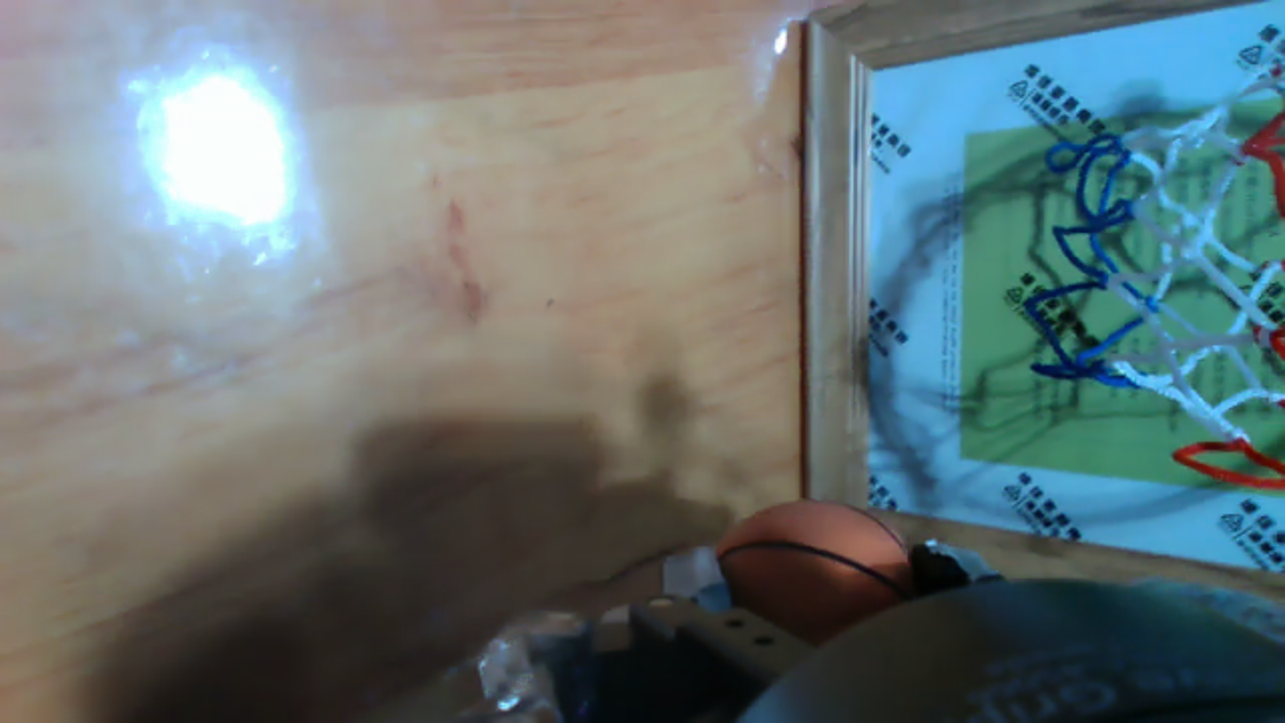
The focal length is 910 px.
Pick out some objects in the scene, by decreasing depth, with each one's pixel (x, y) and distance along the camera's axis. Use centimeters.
1. wooden picture frame: [848, 47]; 41.3 cm
2. red white blue net: [1121, 177]; 34.3 cm

